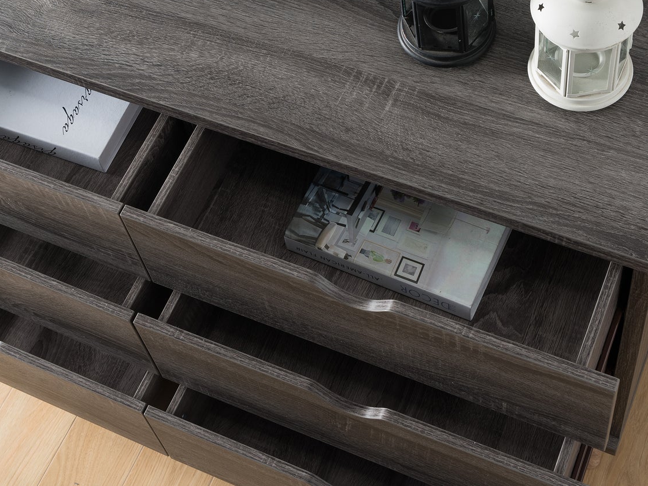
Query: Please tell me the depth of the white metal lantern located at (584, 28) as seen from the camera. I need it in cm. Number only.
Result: 162.8
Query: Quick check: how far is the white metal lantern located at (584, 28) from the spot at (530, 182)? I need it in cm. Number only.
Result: 19.0
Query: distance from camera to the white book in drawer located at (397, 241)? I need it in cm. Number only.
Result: 193.5
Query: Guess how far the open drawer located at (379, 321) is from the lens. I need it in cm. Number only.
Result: 176.3
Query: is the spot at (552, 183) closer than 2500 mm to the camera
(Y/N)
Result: Y
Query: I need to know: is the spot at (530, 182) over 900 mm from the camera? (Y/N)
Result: Y
